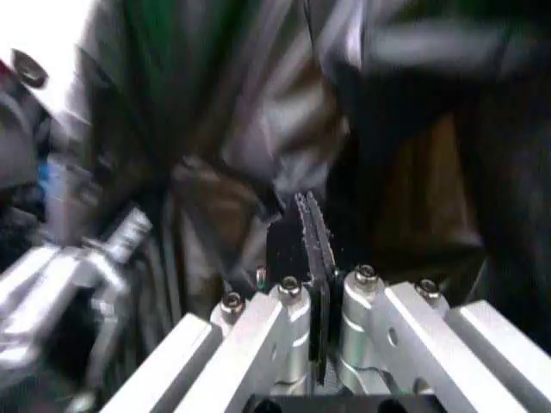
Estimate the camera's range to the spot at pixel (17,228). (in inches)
18.2 inches

